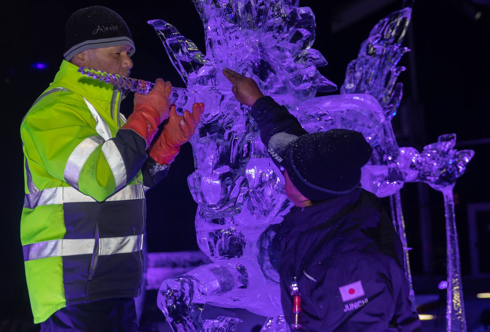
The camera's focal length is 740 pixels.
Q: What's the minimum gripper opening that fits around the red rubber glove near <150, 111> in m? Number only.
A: 0.11
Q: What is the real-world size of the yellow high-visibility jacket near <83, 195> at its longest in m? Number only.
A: 0.69
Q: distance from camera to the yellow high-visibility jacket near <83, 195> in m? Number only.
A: 2.21
